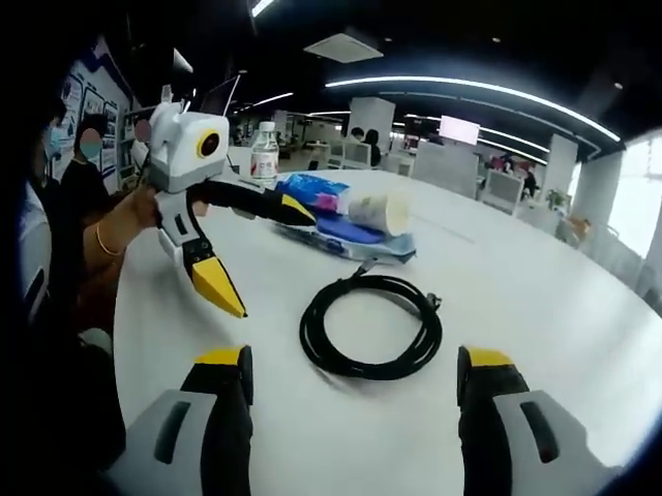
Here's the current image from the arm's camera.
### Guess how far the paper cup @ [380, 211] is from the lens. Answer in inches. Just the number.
12.5

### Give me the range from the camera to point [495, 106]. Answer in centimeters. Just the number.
347.7

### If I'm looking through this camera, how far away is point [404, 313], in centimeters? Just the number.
21.2

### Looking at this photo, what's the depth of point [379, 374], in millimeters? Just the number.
132

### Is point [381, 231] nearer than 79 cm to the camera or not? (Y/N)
Y

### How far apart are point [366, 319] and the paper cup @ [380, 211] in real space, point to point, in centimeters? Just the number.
17.4

